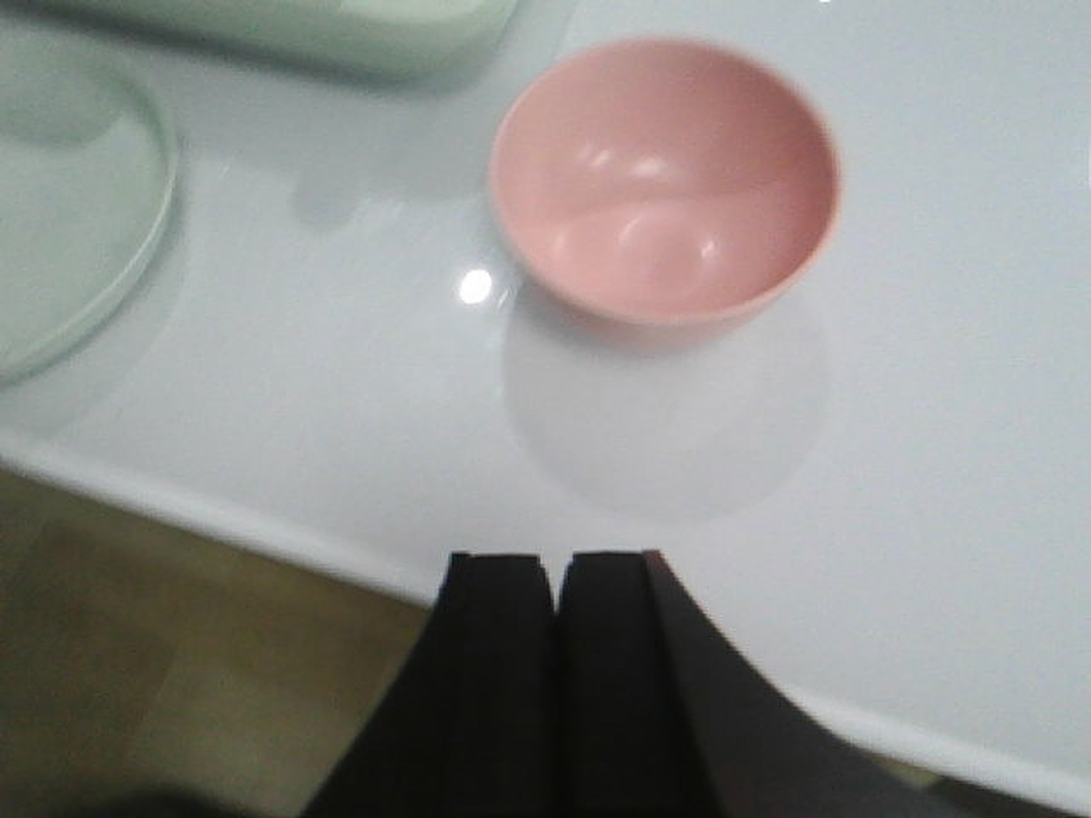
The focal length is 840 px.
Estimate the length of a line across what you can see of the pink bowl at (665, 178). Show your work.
Real size ≈ 13.2 cm
Edges: (490, 182), (837, 182)
Size in the image = 837 - 490 = 347 px
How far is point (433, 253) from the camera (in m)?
0.38
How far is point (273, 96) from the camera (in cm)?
41.6
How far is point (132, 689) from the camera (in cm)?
106.8
